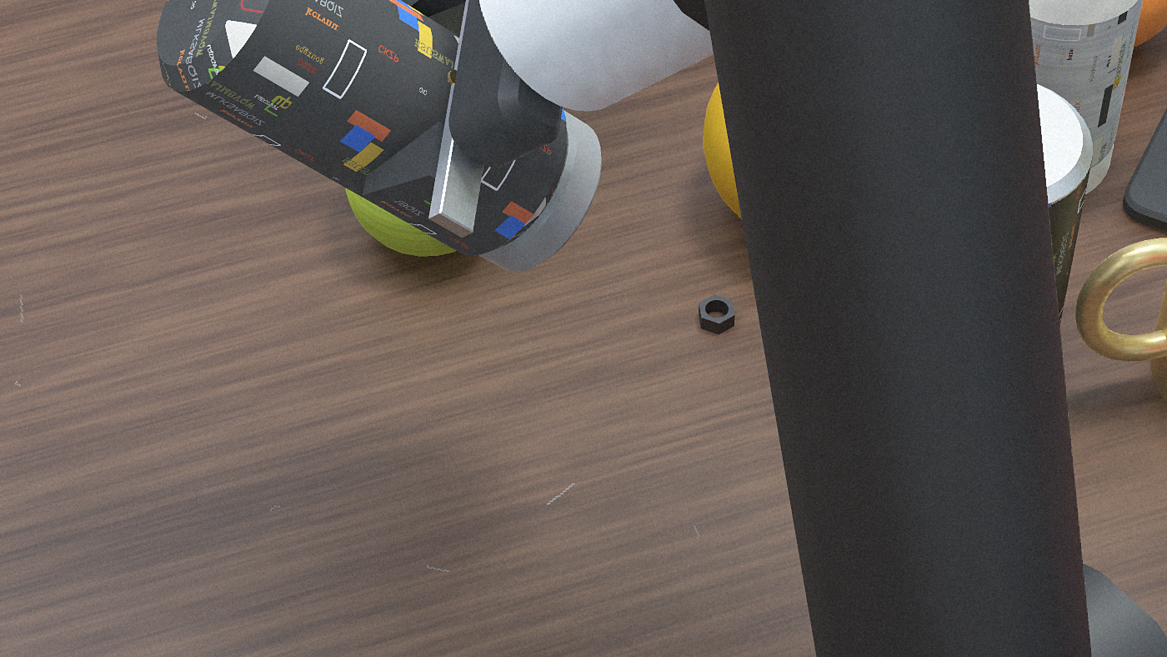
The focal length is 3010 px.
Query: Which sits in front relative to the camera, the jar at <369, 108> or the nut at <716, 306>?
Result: The jar
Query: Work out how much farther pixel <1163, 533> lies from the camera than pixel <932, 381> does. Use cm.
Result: 35 centimetres
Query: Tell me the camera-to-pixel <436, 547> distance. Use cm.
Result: 108 centimetres
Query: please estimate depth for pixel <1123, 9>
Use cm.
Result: 112 centimetres
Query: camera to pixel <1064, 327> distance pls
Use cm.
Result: 115 centimetres
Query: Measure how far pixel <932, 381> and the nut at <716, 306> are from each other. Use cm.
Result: 42 centimetres
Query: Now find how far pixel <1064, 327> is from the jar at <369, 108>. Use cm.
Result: 34 centimetres
